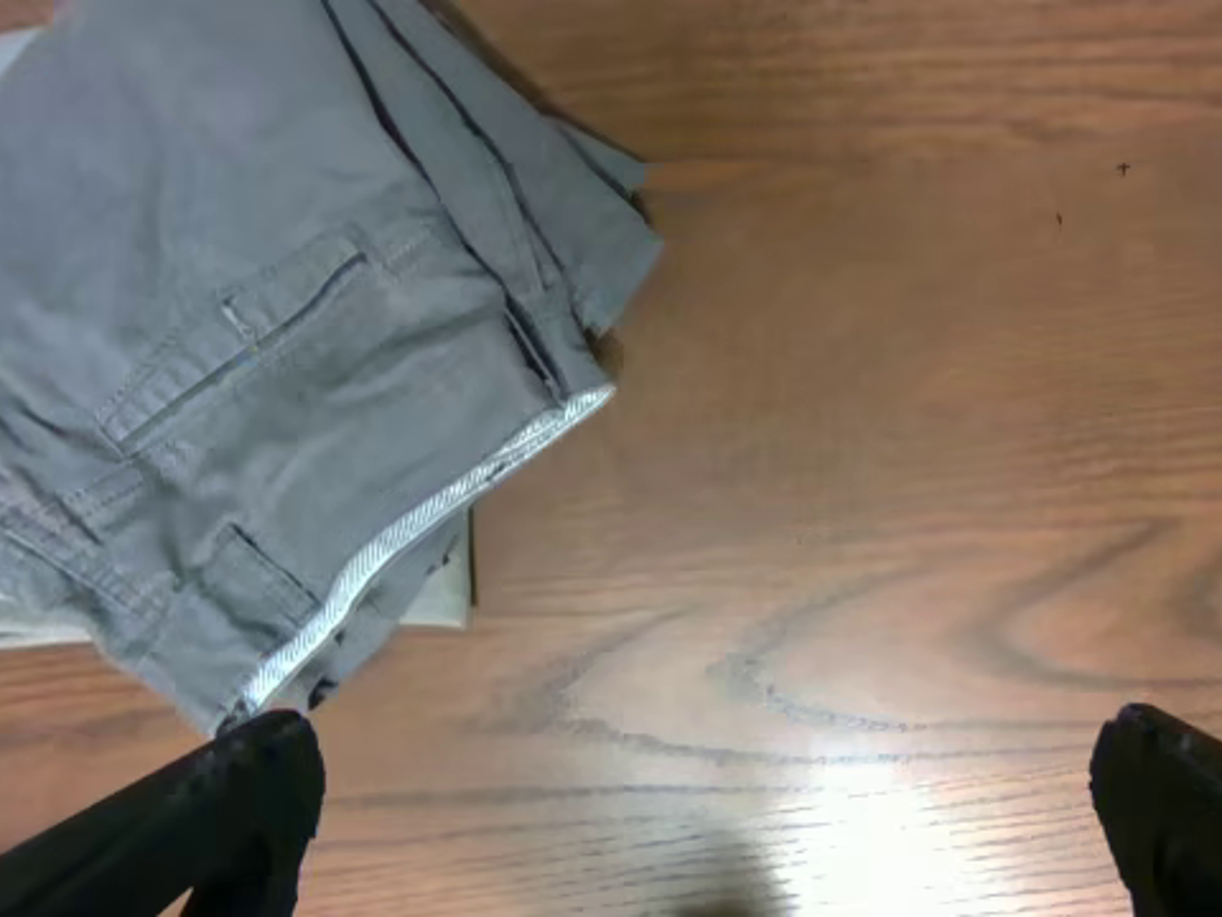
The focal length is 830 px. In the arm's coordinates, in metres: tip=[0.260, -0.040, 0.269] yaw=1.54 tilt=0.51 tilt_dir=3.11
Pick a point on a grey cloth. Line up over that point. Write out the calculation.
Grey cloth: pixel (266, 255)
Spot straight below the gripper: (707, 565)
Gap right in the image ~ -0.174 m
Gap up in the image ~ 0.124 m
Image right, in the arm's axes = (cos(yaw), sin(yaw)) = (cos(1.54), sin(1.54)) = (0.031, 1.000)
Image up, in the arm's axes = (-sin(yaw), cos(yaw)) = (-1.000, 0.031)
Move = gap right * image right + gap up * image up = -0.174 * (0.031, 1.000) + 0.124 * (-1.000, 0.031) = (-0.129, -0.170) m
Goal = tip + move = (0.260, -0.040) + (-0.129, -0.170) = (0.131, -0.210) m
Distance to move = sqrt((-0.129)**2 + (-0.170)**2) = 0.213 m
Lined up before moving (within 0.02 m)? 0.213 >= 0.02, so no
